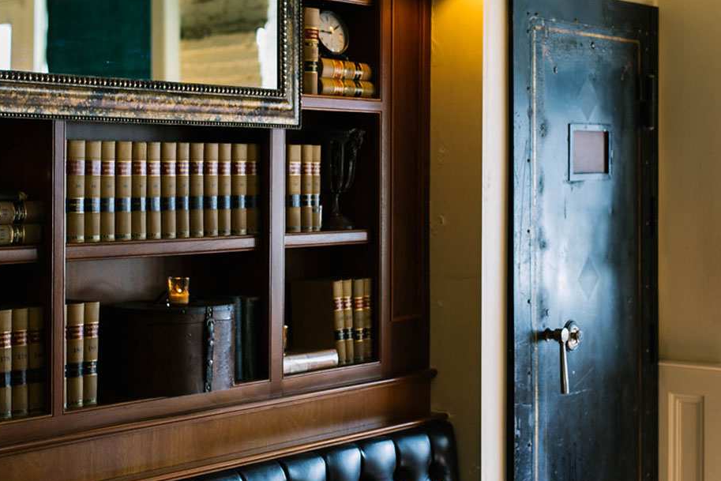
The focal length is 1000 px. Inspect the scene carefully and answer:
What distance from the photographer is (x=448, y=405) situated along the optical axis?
3.60 meters

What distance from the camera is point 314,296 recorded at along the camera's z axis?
3.38 m

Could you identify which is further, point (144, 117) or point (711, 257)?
point (711, 257)

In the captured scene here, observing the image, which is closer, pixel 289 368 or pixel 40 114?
pixel 40 114

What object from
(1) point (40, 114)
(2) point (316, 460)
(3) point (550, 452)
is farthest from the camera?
(3) point (550, 452)

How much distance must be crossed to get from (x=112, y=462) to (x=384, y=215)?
1271 mm

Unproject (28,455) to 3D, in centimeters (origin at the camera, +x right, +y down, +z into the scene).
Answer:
(-84, 54, 253)

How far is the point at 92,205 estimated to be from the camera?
2695 mm

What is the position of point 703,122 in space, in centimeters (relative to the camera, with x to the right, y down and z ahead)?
(141, -49, 416)

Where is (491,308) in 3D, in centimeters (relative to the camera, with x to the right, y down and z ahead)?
(46, 24, 353)

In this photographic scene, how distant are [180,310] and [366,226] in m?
0.92

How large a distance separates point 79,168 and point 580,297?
204 cm

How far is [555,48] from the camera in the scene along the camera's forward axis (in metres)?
3.73

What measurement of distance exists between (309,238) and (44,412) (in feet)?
3.41

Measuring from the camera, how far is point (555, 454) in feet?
12.3

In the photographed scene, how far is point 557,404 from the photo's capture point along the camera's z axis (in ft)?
12.4

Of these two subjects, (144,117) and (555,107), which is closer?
(144,117)

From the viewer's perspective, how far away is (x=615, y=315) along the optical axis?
13.4 feet

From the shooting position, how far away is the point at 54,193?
101 inches

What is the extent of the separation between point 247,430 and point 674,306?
6.82 ft

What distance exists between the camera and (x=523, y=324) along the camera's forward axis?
11.9ft

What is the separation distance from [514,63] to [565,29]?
14.3 inches

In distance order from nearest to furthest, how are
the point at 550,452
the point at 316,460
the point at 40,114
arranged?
the point at 40,114 → the point at 316,460 → the point at 550,452
